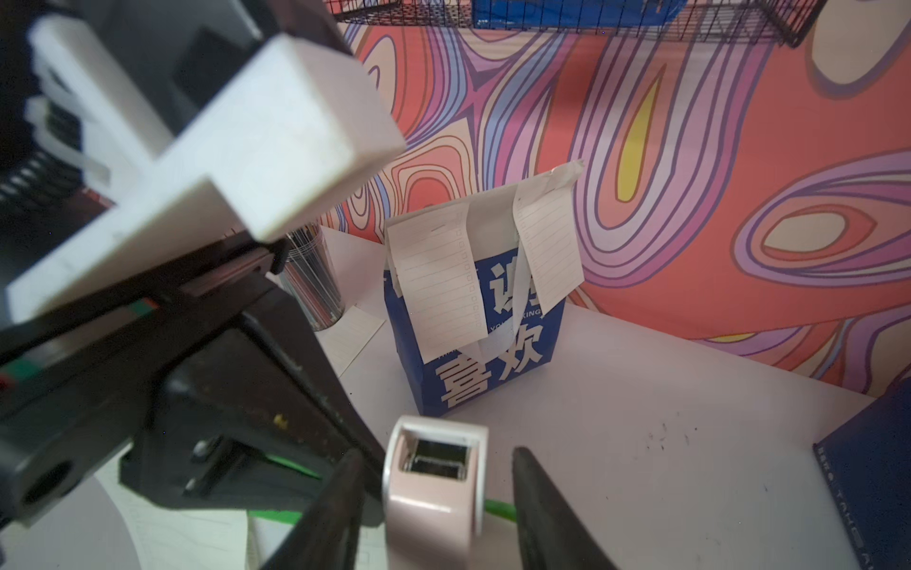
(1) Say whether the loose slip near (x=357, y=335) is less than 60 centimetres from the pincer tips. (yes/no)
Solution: Yes.
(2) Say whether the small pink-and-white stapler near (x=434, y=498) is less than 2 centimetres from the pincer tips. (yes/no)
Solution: Yes.
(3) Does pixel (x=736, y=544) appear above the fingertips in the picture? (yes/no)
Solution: No.
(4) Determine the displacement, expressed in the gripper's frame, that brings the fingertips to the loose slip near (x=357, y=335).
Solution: Left by 13.6 centimetres, then down by 20.7 centimetres, then forward by 35.8 centimetres.
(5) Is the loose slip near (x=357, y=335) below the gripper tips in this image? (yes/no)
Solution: No.
